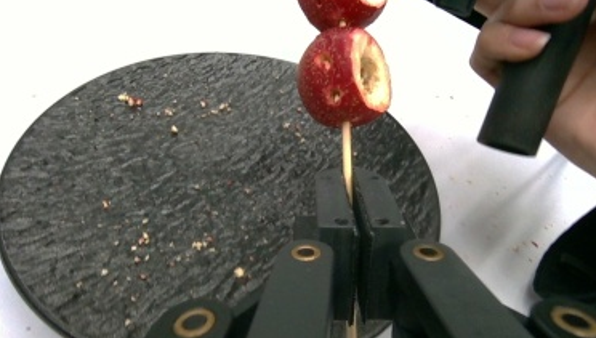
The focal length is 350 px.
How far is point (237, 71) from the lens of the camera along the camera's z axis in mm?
246

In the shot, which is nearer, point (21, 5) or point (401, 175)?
point (401, 175)

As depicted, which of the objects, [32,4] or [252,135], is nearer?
[252,135]

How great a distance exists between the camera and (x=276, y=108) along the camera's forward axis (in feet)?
0.770

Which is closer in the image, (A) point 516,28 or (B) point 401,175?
(A) point 516,28

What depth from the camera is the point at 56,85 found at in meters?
0.231

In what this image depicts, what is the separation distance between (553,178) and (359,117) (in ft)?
0.772

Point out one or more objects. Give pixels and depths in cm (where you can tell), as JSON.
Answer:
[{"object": "black plate", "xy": [132, 194], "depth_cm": 16.8}, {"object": "thin wooden skewer", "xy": [345, 149]}]

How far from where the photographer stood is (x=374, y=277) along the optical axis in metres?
0.077

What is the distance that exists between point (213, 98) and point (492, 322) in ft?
0.687

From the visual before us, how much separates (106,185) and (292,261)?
13.5 centimetres

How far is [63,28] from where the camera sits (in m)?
0.279

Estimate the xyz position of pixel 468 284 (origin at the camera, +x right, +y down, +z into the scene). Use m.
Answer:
(0.030, 0.020, 0.060)

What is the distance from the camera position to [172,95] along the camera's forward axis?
22.1cm

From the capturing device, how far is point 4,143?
192 mm

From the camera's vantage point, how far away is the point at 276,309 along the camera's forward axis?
5.6cm

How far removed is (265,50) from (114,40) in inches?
4.70

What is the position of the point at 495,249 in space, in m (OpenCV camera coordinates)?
(0.115, 0.047, 0.196)
